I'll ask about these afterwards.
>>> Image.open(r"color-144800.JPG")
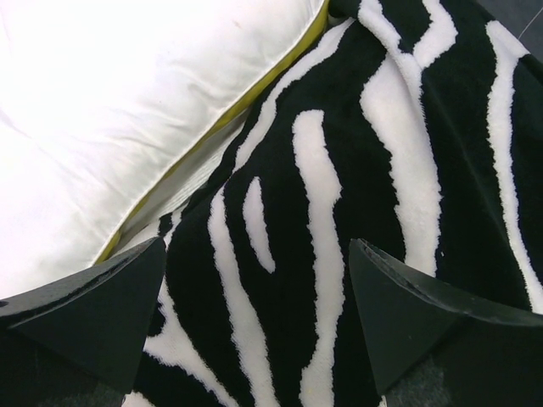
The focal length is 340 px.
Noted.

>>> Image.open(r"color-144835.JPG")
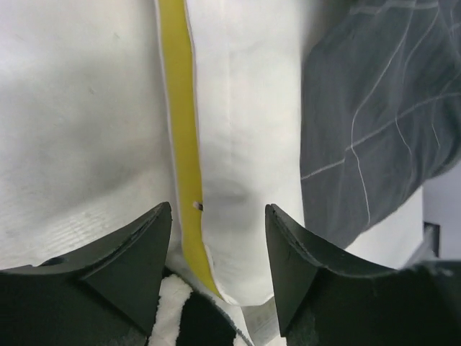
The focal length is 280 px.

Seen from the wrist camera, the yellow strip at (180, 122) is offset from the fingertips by 0.024 m left.
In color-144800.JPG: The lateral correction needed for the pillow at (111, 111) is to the left.
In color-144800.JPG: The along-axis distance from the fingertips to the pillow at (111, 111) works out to 0.146 m.
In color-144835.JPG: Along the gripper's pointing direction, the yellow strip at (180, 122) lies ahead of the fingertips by 0.045 m.
